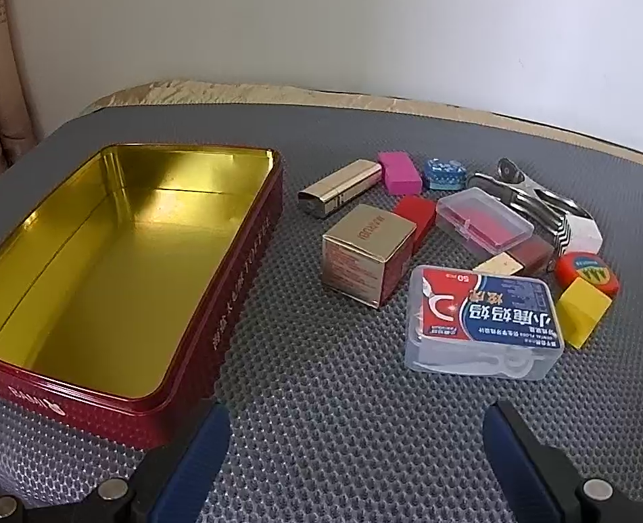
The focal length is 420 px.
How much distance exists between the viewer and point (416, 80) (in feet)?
1.900

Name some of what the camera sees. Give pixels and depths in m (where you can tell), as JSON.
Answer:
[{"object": "clear floss box", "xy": [484, 331]}, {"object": "red tape measure", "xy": [589, 271]}, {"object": "open red tin", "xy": [227, 290], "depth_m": 0.231}, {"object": "yellow block", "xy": [582, 310], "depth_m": 0.224}, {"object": "gold tube", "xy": [342, 187], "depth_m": 0.349}, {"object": "clear case", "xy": [484, 222]}]

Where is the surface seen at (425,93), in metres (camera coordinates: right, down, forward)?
(0.155, -0.261, 0.587)

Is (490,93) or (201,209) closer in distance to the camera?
(201,209)

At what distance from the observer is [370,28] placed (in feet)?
1.772

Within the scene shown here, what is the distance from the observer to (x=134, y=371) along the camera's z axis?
9.06 inches

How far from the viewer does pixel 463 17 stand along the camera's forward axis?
0.497 metres

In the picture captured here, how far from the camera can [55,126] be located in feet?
2.403

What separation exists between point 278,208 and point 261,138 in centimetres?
16.7

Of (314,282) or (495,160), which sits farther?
(495,160)

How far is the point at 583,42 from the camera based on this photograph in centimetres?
46.3

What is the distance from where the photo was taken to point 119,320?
10.24 inches

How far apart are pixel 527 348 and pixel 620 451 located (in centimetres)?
9.1

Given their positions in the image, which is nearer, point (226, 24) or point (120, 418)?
point (120, 418)

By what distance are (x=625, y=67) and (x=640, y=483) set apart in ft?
1.969

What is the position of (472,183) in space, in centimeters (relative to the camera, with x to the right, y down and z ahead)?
(14.3, -7.6, 37.3)

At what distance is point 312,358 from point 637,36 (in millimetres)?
654

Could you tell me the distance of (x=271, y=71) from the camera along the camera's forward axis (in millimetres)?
613
